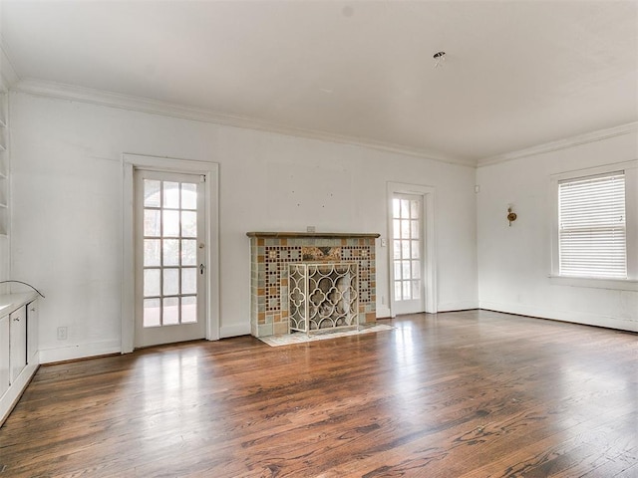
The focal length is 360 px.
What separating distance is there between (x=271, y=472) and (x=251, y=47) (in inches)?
110

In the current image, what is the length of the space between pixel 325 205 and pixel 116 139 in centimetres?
253

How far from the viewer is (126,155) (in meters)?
3.72

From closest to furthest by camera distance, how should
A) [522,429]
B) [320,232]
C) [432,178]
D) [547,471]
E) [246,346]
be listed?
[547,471] → [522,429] → [246,346] → [320,232] → [432,178]

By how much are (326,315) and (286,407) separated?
2.27 m

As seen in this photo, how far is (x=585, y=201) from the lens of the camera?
16.2 feet

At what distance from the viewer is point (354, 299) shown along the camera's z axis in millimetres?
4715

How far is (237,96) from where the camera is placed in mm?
3707

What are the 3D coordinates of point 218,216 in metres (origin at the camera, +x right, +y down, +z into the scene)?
(-1.15, -0.26, 4.19)

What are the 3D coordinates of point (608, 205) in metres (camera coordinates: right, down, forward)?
(3.73, -0.43, 4.70)

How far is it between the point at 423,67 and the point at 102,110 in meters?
3.10

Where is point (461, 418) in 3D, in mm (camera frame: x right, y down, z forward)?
(860, 1090, 2211)

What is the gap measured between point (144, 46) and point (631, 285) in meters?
5.78

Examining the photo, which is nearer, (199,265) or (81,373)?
(81,373)

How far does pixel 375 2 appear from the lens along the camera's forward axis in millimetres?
2279

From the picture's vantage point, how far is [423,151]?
5715mm

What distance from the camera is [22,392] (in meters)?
2.64

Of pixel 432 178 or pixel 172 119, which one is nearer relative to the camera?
pixel 172 119

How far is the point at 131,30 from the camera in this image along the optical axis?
2574 millimetres

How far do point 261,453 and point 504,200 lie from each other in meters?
5.49

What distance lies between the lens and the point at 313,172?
15.9 ft

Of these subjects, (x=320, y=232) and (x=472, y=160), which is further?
(x=472, y=160)

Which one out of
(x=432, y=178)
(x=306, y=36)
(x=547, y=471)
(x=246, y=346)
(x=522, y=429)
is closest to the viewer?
(x=547, y=471)
